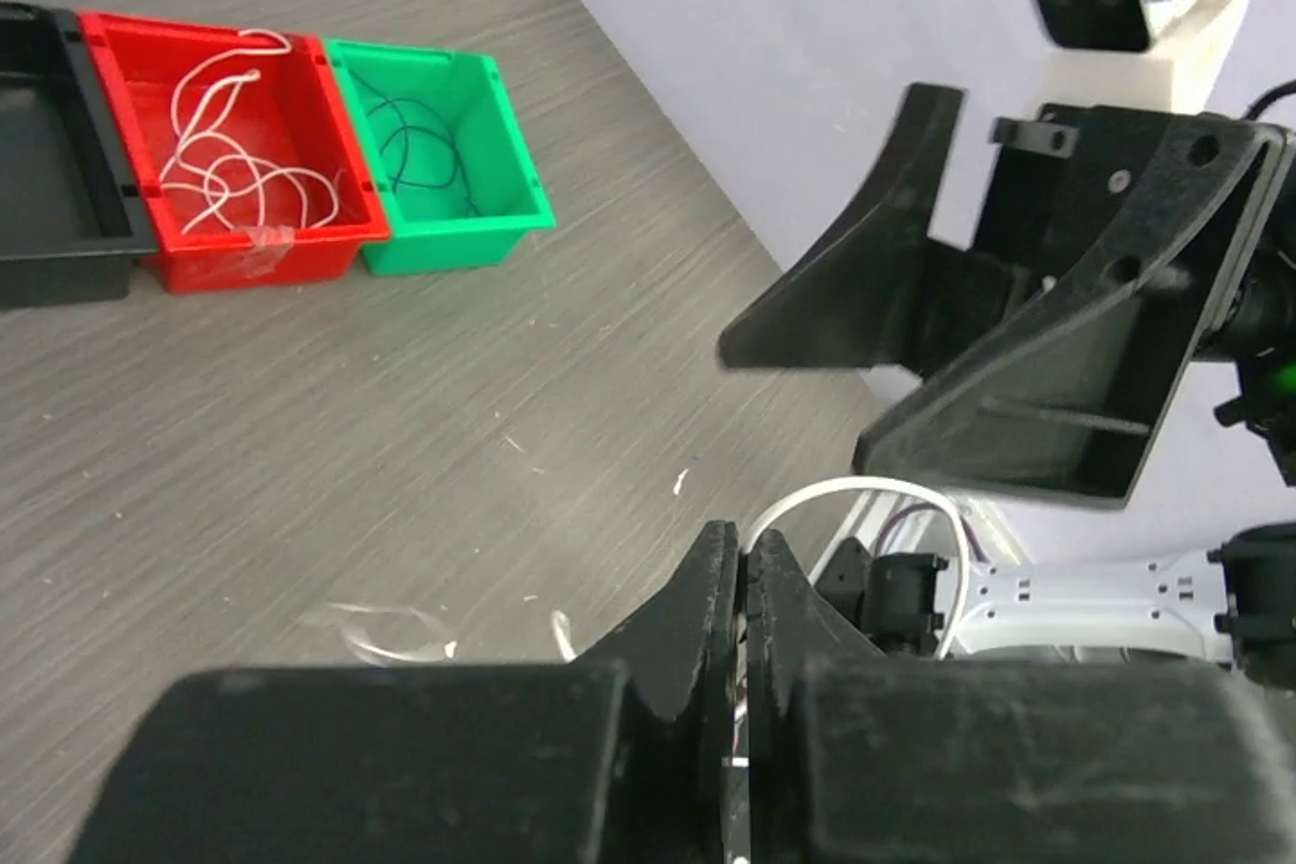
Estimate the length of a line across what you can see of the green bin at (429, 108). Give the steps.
Physical size ≈ 16.7 cm
Edge pixels: (424, 49), (464, 267)
Apparent size = √((464 − 424)² + (267 − 49)²) = 222 px
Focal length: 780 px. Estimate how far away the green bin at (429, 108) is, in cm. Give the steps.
Depth = focal length × physical size / apparent size = 780 × 16.7 / 222 = 58.7 cm
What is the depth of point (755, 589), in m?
0.107
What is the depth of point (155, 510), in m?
0.433
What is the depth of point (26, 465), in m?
0.404
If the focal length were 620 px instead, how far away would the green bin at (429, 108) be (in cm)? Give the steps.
Depth = focal length × physical size / apparent size = 620 × 16.7 / 222 = 46.6 cm
